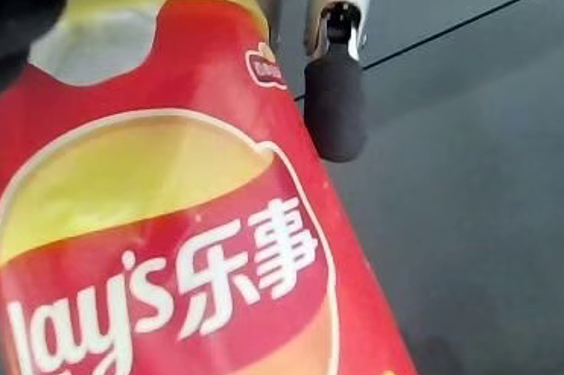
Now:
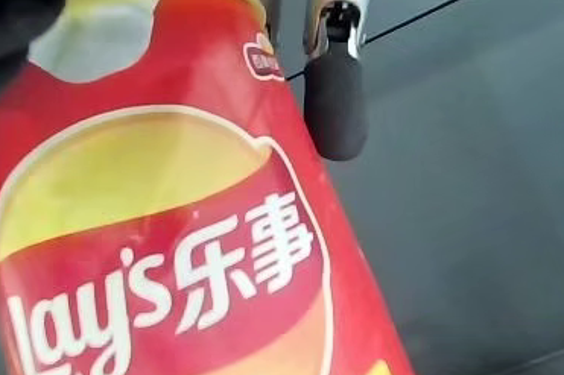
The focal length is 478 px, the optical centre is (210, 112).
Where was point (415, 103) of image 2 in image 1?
[411, 133]
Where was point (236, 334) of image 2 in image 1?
moved
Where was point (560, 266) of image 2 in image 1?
[547, 297]
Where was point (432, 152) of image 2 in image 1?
[426, 182]
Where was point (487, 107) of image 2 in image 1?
[482, 137]
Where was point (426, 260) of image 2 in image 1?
[417, 289]
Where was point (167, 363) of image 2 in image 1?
moved
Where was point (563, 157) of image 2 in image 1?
[555, 189]
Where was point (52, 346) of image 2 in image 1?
moved
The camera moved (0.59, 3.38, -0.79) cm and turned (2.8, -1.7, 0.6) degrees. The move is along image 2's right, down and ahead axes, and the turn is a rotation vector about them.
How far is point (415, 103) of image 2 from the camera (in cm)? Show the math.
Same point in image 1: (411, 133)
Lens distortion: small
With the camera's turn undone = (411, 133) rotated by (-2.8, 1.7, -0.6) degrees = (429, 155)
Disparity in y = 155 - 103 = 52 px
Pixels from centre = 155 - 112 = 43 px
Depth = (focal length × move down - pixels from centre × move ahead) / disparity = (478 × 3.38 - 43 × (-0.79)) / 52 = (1615.64 - (-33.97)) / 52 = 1649.61 / 52 = 31.7 cm
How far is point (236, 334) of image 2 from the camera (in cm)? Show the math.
Same point in image 1: it moved, so can't triangulate
Depth by eye ≈ 7.2 cm
